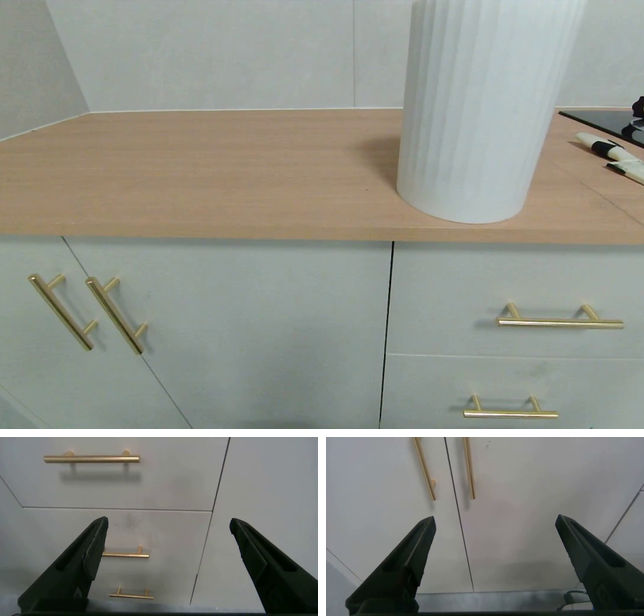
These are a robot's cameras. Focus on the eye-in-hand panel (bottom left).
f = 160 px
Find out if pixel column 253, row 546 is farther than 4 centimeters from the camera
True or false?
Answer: True.
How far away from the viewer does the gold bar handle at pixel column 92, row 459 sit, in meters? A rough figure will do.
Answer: 0.24 meters.
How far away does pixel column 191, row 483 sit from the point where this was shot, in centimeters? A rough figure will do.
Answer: Pixel column 191, row 483 sits about 29 centimeters away.
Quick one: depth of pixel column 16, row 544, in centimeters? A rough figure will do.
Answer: Estimated at 42 centimeters.
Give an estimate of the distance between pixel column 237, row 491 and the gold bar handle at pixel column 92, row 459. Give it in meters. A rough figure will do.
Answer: I'd say 0.25 meters.
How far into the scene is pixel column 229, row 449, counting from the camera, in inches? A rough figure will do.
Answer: It's about 9 inches away.
